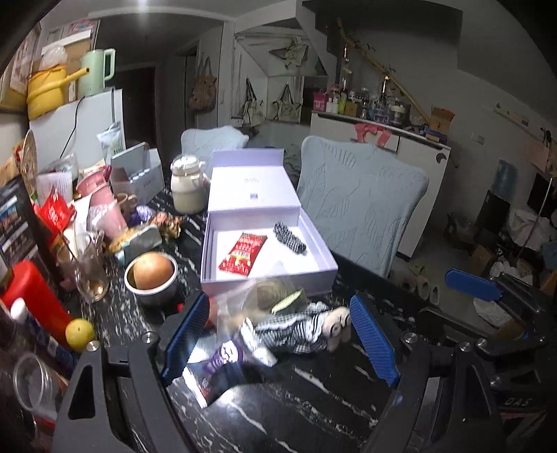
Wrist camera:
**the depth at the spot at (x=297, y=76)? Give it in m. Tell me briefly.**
Roughly 2.18m from the viewpoint.

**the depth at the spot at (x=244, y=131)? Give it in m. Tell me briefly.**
Roughly 2.04m from the viewpoint.

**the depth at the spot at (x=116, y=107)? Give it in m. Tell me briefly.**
Roughly 0.65m from the viewpoint.

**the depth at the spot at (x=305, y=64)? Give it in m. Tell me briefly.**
Roughly 2.11m from the viewpoint.

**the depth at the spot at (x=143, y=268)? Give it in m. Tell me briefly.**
Roughly 0.28m from the viewpoint.

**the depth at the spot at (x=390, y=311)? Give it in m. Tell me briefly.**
Roughly 0.34m from the viewpoint.

